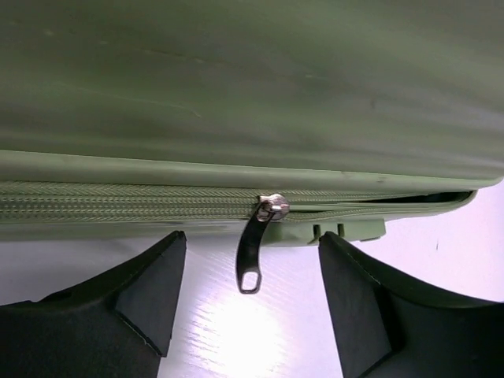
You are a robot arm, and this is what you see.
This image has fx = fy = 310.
A person stands across from the camera looking straight at it. To that person, is the luggage near [153, 114] on the right or left side of the zipper track near [27, 202]? Left.
If the zipper track near [27, 202] were moved slightly leftward in the frame, would it get farther from the luggage near [153, 114] in the image? Yes.
Pulled directly away from the camera, would the luggage near [153, 114] lead the way ahead of the metal zipper slider near [273, 208]? No.
With equal real widths, which would appear narrower in the image: the luggage near [153, 114] or the metal zipper slider near [273, 208]? The metal zipper slider.
If you crop this photo a little at a time from the bottom edge, which of the metal zipper slider near [273, 208] or the luggage near [153, 114] gets cut off first? The metal zipper slider.
